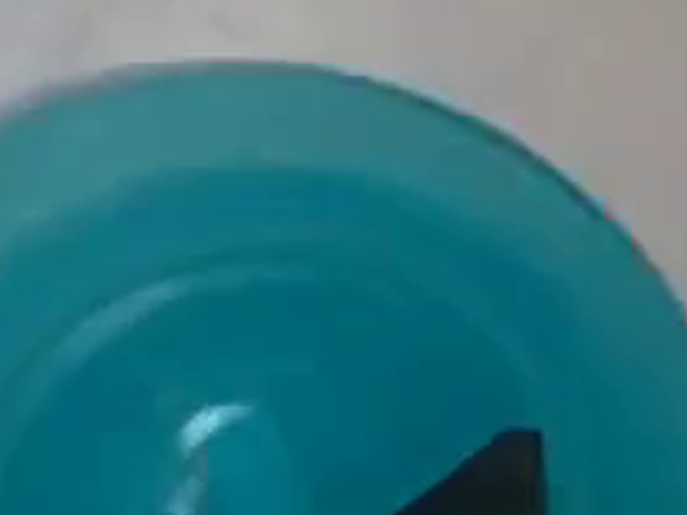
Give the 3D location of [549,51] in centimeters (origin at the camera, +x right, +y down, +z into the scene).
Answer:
(3.5, -3.5, 18.2)

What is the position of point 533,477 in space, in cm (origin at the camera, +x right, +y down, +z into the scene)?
(1.7, 2.0, 9.4)

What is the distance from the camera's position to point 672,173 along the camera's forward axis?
177mm

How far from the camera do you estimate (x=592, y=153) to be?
0.18 metres

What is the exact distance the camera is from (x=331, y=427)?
0.431 ft

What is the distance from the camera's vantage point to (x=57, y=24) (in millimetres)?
175

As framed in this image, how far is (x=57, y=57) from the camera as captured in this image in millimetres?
173

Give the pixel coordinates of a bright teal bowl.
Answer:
(153, 486)

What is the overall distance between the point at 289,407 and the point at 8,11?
81mm

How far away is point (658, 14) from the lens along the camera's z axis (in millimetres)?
186

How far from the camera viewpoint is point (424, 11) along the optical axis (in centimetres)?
18.2

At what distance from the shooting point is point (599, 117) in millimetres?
179

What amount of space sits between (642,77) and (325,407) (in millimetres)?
89
